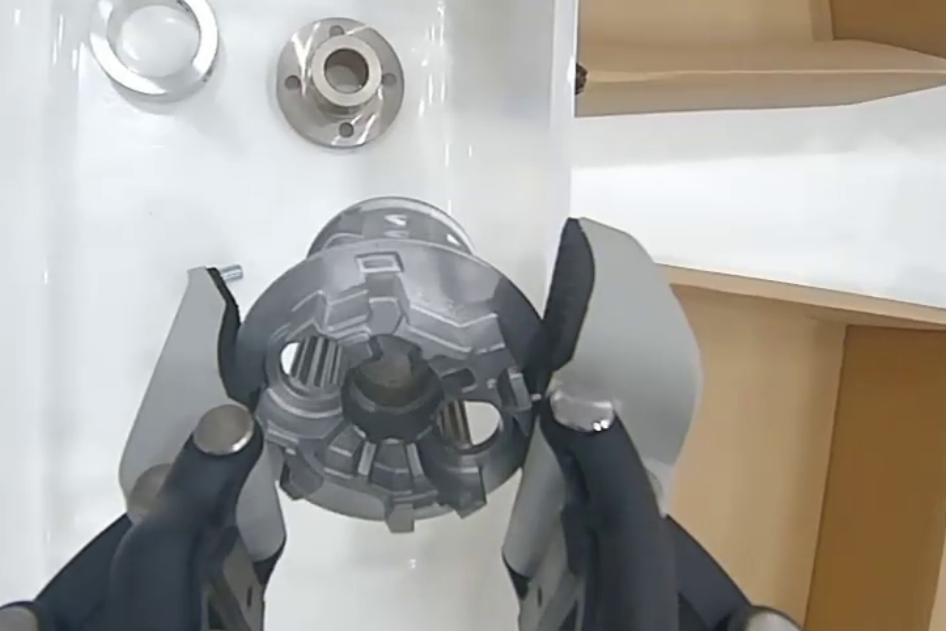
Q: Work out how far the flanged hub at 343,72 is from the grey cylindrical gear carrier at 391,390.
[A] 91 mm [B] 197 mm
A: B
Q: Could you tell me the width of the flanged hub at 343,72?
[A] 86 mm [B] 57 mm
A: B
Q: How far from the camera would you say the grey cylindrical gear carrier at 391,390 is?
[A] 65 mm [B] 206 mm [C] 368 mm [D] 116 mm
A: D
